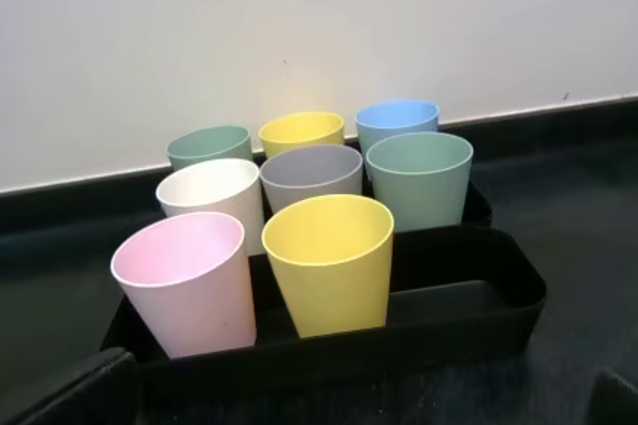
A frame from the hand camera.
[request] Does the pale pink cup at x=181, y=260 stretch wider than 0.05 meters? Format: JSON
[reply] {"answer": true}
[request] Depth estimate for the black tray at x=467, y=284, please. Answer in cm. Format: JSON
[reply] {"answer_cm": 33.6}
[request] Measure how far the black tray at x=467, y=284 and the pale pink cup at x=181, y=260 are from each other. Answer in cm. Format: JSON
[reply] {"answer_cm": 19.5}
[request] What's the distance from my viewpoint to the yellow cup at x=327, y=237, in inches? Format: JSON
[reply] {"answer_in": 11.5}
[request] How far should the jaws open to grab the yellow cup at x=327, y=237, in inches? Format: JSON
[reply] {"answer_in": 2.4}
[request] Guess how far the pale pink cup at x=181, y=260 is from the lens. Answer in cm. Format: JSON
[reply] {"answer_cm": 29.7}
